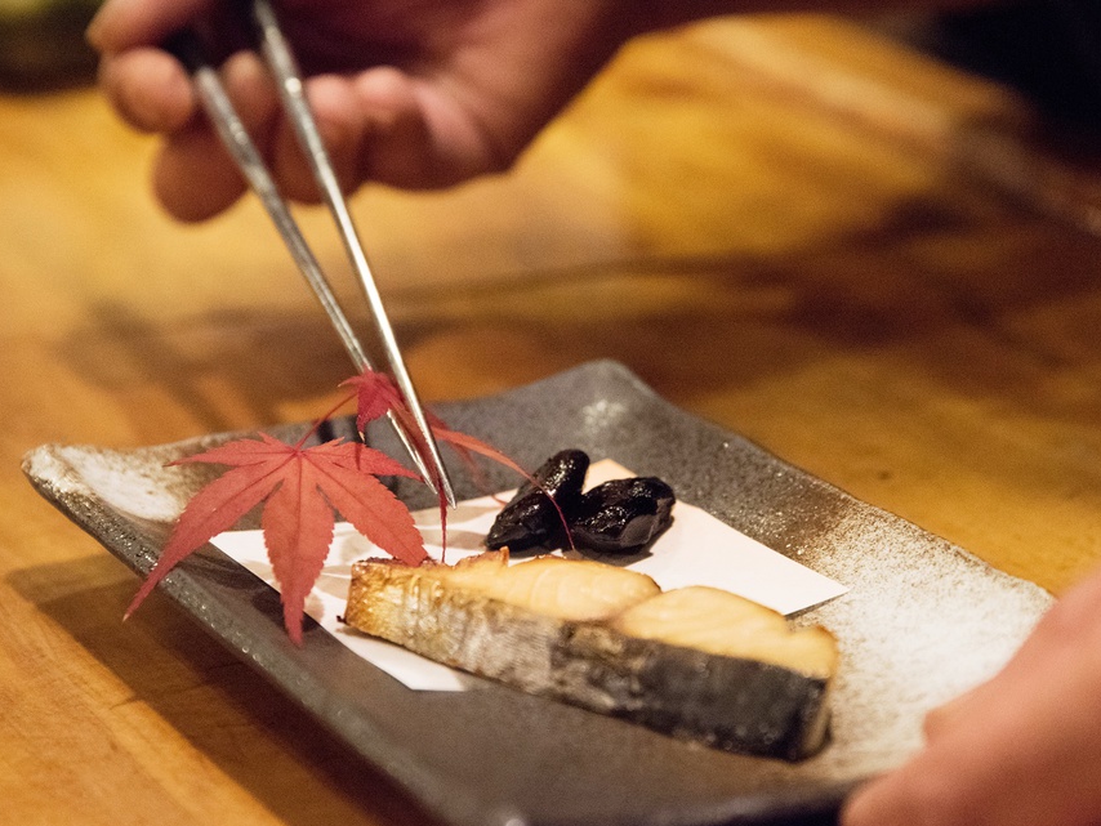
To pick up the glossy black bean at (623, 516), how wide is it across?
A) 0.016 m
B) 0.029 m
A) 0.016 m
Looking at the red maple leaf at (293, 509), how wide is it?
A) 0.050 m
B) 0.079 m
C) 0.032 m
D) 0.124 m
A) 0.050 m
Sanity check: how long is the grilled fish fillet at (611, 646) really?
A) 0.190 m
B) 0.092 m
B) 0.092 m
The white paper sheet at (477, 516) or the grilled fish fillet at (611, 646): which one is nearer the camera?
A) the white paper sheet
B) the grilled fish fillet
B) the grilled fish fillet
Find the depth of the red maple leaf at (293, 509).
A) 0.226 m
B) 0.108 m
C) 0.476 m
C) 0.476 m
